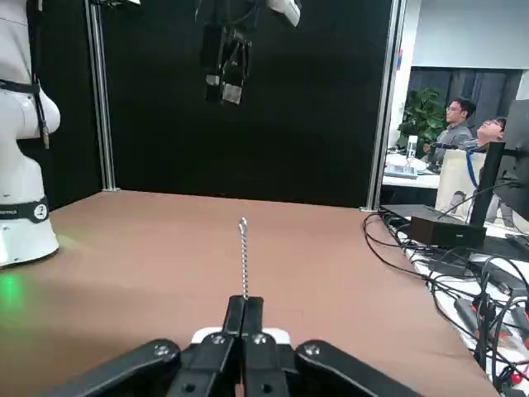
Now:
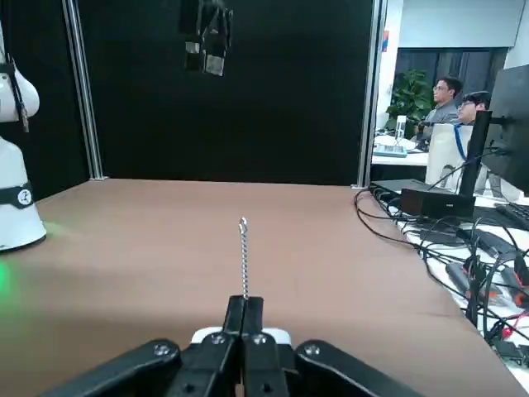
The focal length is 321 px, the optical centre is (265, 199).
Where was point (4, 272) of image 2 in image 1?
[17, 285]
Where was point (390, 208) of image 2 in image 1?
[399, 233]
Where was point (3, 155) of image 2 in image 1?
[25, 172]
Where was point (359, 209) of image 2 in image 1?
[368, 234]
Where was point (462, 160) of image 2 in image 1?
[474, 187]
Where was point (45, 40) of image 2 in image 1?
[69, 56]
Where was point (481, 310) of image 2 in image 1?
[490, 353]
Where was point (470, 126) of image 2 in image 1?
[483, 154]
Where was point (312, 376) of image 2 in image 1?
on the gripper
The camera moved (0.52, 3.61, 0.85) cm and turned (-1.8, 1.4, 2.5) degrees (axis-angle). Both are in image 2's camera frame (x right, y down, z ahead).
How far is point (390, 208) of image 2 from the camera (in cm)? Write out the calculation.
Match in image 1: (399, 233)
Lens distortion: small
Corrected for the turn = (399, 233) rotated by (1.8, -1.4, -2.5) degrees = (391, 217)
Parallax in y = 217 - 208 = 9 px, too small to triangulate
Depth by eye: about 110.4 cm
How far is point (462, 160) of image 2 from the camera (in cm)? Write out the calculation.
Match in image 1: (474, 187)
Lens distortion: small
Corrected for the turn = (474, 187) rotated by (1.8, -1.4, -2.5) degrees = (463, 168)
Parallax in y = 168 - 160 = 8 px, too small to triangulate
Depth by eye: about 133.6 cm
